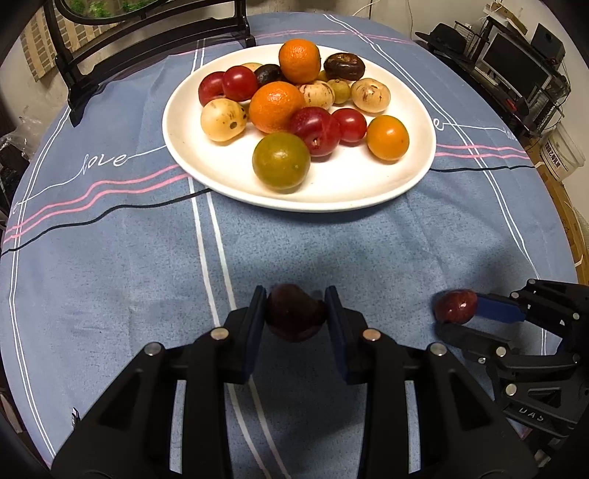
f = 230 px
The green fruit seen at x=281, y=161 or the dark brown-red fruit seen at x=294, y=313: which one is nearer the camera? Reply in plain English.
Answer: The dark brown-red fruit, it seems.
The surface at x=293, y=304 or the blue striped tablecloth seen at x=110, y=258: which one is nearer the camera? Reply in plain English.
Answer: The surface at x=293, y=304, it seems.
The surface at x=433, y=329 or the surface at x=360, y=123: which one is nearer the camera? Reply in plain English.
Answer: The surface at x=433, y=329, it seems.
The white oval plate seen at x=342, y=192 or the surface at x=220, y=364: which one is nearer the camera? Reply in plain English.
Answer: The surface at x=220, y=364, it seems.
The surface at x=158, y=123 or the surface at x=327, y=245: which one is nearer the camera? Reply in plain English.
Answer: The surface at x=327, y=245, it seems.
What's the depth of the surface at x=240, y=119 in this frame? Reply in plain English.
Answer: The surface at x=240, y=119 sits about 16.1 cm away.
